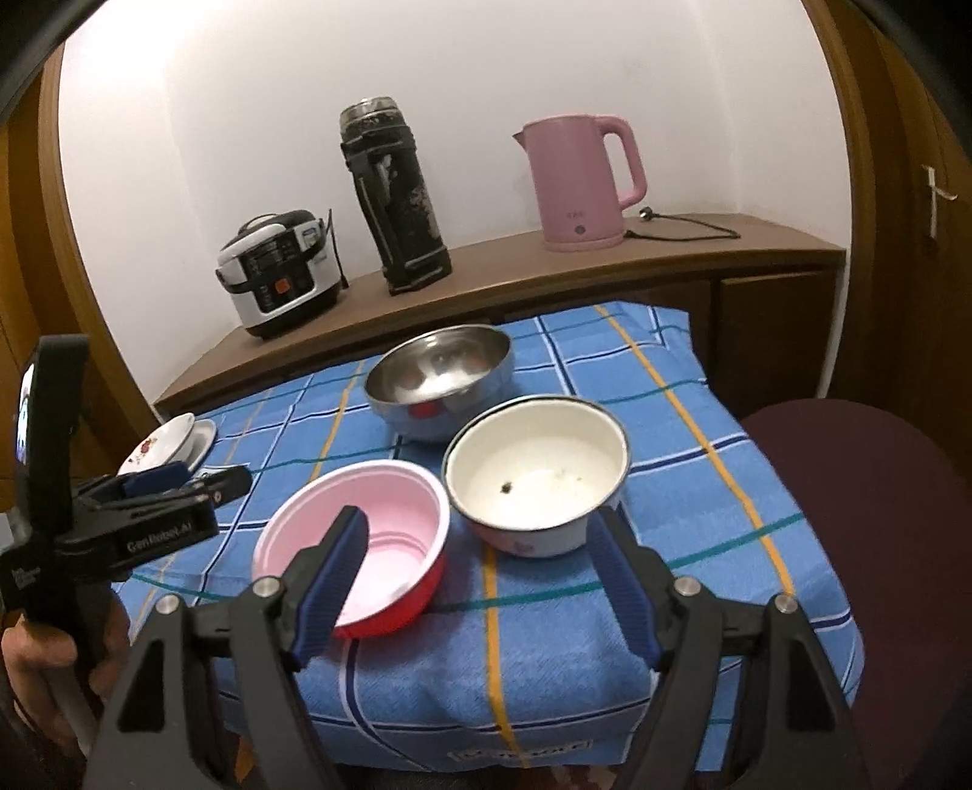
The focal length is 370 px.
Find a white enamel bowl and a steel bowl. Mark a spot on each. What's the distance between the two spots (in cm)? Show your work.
White enamel bowl: at (538, 468), depth ≈ 25.3 cm
Steel bowl: at (441, 371), depth ≈ 34.7 cm
Gap across the image ≈ 10.8 cm
Depth gap = 34.7 - 25.3 = 9.4 cm
Distance = sqrt(gap across the image^2 + depth gap^2) = sqrt(10.8^2 + 9.4^2) = 14.3 cm
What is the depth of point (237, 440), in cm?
41.1
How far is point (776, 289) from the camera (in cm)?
43.6
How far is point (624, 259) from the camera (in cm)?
45.5
